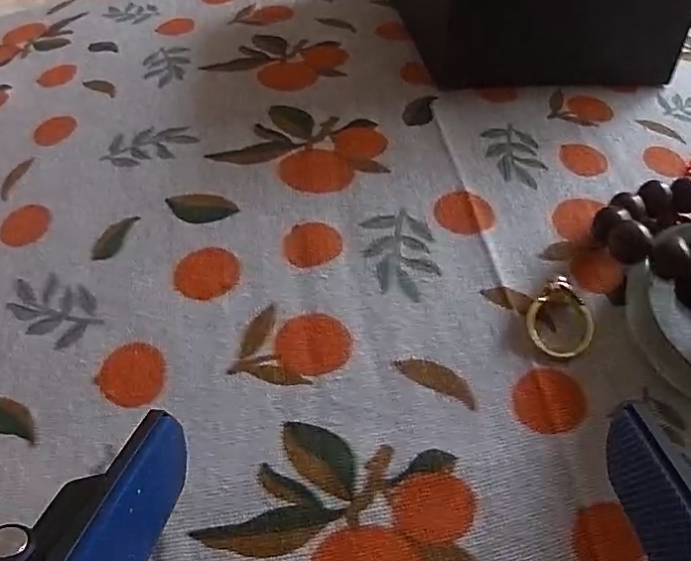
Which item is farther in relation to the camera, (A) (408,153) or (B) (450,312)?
(A) (408,153)

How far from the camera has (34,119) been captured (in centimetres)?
24.2

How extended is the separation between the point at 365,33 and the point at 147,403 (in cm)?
21.1

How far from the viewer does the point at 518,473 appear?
146 mm

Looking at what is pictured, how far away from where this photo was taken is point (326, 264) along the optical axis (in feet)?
0.622

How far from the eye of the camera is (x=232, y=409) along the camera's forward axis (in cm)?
15.8

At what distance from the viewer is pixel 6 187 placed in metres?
0.214

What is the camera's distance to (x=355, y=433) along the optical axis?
0.503 ft

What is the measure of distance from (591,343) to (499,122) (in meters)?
0.109

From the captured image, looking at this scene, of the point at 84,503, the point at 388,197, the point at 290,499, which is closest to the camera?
the point at 84,503

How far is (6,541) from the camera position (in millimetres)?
70

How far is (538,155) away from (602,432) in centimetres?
11.7

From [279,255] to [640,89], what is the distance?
199mm

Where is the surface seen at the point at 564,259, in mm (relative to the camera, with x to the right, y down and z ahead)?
(72, -6, 192)

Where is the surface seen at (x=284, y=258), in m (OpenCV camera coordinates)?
(-0.019, -0.007, 0.191)

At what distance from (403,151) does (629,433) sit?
5.89 inches

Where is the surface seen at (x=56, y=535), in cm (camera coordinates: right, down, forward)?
(-4.2, 3.6, 7.5)

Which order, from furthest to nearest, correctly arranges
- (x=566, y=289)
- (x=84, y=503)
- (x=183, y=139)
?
(x=183, y=139), (x=566, y=289), (x=84, y=503)

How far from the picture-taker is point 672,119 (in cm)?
24.9

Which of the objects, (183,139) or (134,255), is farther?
(183,139)

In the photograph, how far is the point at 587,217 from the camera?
205 mm

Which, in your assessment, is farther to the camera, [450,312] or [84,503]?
[450,312]

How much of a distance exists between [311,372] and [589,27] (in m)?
0.190
